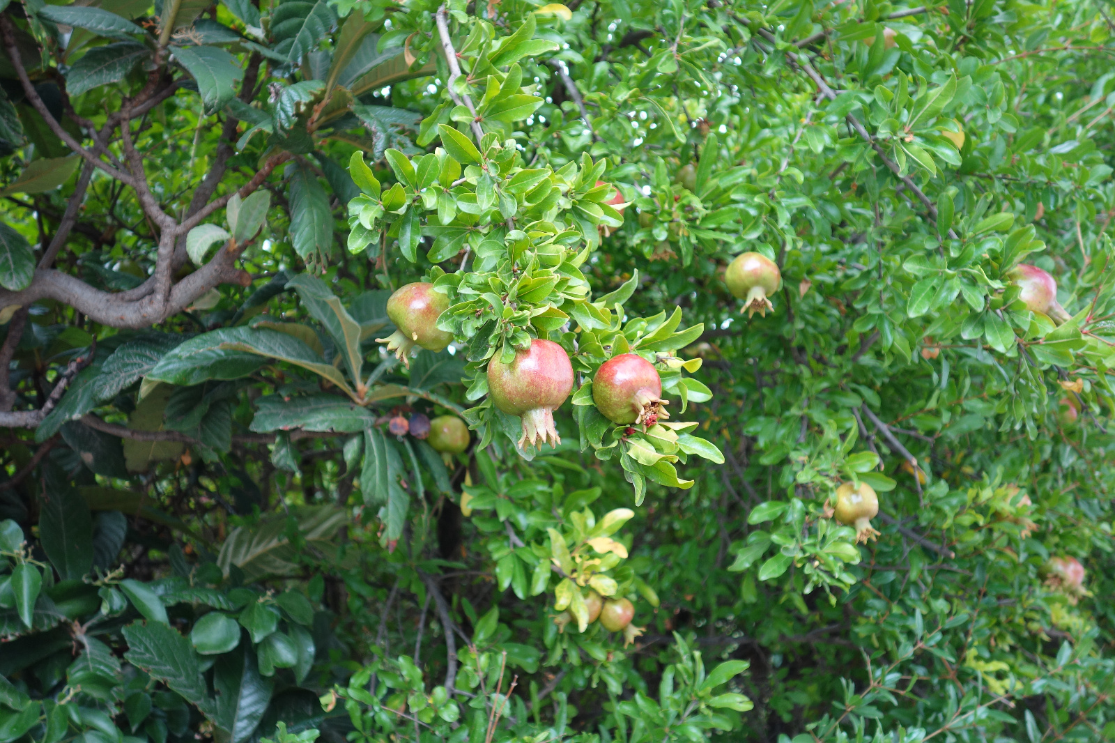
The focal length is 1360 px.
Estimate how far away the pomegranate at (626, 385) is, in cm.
129.0
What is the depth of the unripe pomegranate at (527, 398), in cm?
127.0
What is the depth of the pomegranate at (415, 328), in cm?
132.0
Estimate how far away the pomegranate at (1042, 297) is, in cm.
160.0
